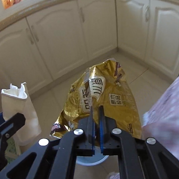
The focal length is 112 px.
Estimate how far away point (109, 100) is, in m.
0.135
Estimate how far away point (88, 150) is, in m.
0.066
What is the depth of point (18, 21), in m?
0.553
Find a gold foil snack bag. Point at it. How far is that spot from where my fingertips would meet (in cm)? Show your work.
Where the fingertips would meet: pixel (96, 112), depth ≈ 12.9 cm
Gold foil snack bag: pixel (103, 97), depth ≈ 13.4 cm
Forward = object depth - fingertip depth = 13.4 - 12.9 = 0.5 cm
Right of the fingertips ≈ 0.9 cm
Down from the fingertips ≈ -1.7 cm
Distance = √(forward² + right² + down²) = √(0.5² + 0.9² + (-1.7)²) = 2.0 cm
